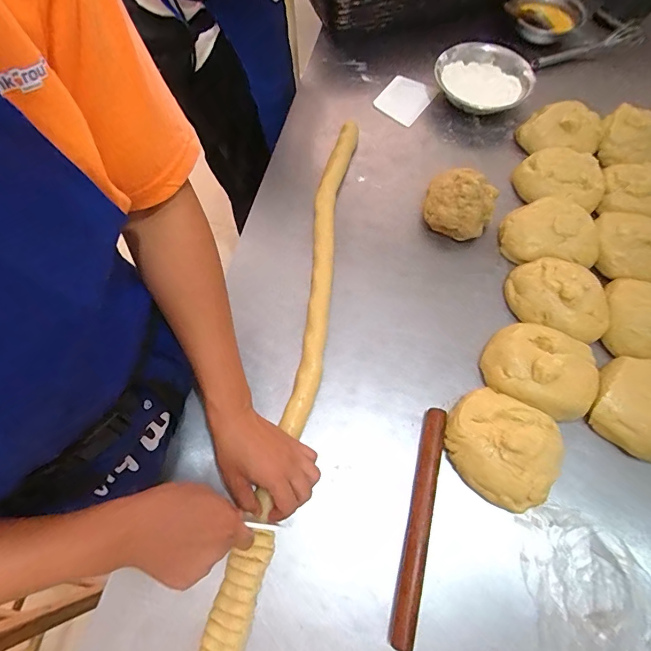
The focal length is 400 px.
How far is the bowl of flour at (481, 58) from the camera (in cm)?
80.5
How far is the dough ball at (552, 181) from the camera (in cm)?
71.9
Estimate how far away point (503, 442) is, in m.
0.506
